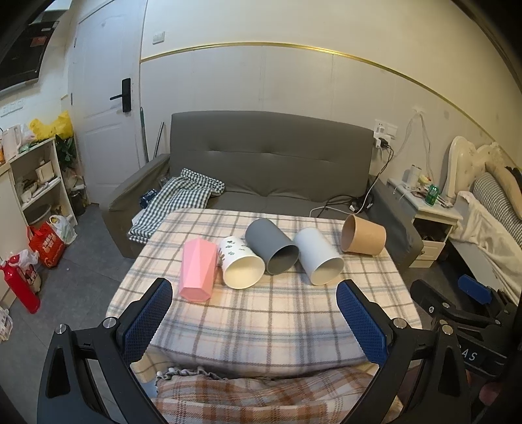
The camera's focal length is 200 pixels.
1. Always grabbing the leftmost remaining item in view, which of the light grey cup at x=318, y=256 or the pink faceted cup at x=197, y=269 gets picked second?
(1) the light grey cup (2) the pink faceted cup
1
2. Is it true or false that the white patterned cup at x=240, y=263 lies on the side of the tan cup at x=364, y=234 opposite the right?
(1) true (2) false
1
